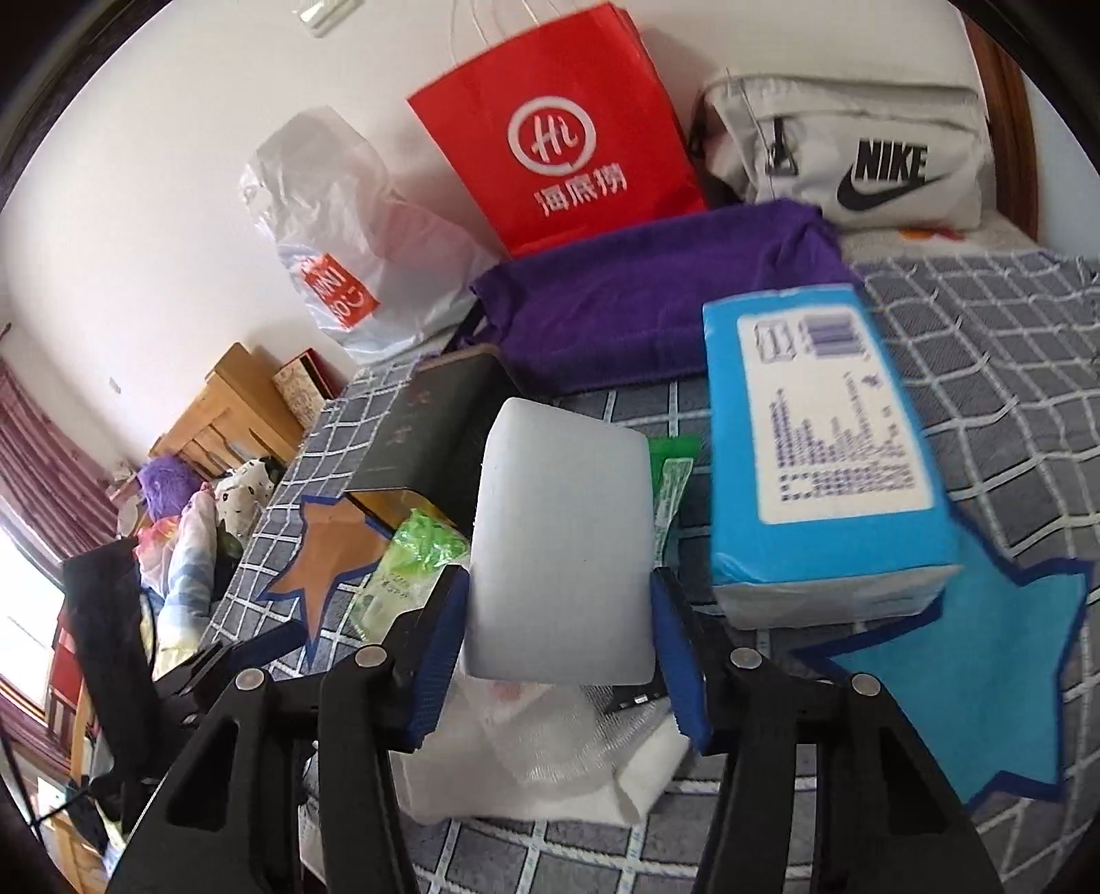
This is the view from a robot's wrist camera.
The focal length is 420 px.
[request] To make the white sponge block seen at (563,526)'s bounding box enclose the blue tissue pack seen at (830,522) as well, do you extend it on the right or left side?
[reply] Right.
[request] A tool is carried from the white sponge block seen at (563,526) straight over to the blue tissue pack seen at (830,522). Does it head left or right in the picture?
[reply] Right.
